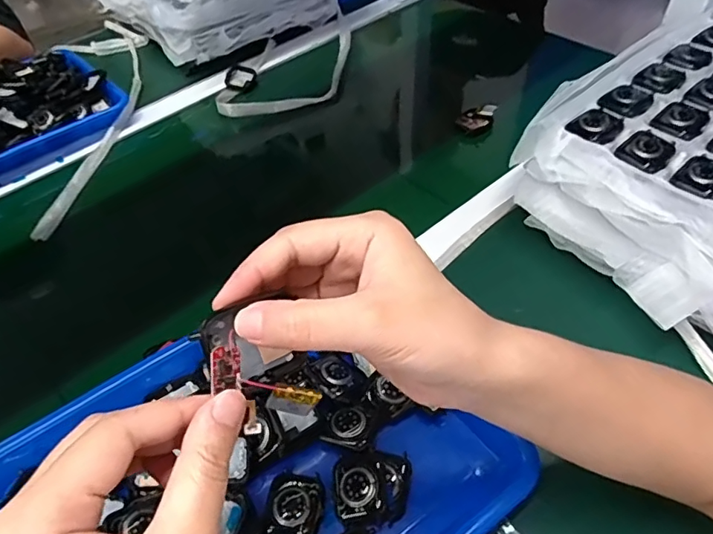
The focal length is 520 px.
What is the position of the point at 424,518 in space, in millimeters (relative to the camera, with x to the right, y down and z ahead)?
(45, 168, 335)

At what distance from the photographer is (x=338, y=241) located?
223mm

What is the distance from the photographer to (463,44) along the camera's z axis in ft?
3.795

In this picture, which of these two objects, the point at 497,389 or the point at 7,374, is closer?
the point at 497,389

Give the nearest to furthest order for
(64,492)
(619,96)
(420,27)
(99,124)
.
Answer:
(64,492)
(619,96)
(99,124)
(420,27)

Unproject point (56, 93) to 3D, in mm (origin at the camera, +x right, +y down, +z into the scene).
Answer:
(-382, -219, 670)

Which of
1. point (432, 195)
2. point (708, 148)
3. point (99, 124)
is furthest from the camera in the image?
point (432, 195)

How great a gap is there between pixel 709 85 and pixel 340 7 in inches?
21.98

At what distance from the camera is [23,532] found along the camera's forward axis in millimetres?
133

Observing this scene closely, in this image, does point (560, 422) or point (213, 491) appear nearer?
point (213, 491)

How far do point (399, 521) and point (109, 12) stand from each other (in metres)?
0.918

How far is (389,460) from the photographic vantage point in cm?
34.6

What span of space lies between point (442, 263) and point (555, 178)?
125 millimetres

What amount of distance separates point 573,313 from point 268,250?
33.8cm

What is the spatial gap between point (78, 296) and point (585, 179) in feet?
3.347

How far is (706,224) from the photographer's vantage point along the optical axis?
39.8cm

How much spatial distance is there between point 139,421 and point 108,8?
91.0 cm

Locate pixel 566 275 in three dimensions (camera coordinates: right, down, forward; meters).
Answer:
(0.191, 0.009, 0.474)

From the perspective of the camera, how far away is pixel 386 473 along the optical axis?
339mm

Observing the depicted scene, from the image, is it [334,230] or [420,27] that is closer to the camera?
[334,230]

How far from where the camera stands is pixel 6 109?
66.9 centimetres

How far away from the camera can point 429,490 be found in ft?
1.138

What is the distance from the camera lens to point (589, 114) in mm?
479
